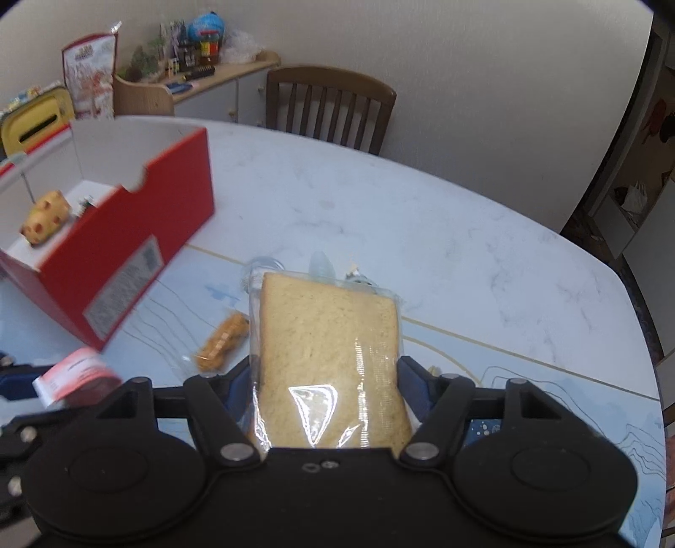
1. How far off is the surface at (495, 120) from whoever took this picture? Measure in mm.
875 mm or so.
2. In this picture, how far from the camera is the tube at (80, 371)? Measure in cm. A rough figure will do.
It's roughly 11 cm from the lens.
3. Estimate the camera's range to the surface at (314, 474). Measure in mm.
About 52 mm from the camera.
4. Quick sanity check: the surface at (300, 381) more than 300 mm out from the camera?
No.
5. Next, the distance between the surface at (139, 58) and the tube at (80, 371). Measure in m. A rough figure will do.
~0.92 m
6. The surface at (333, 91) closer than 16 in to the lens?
No.
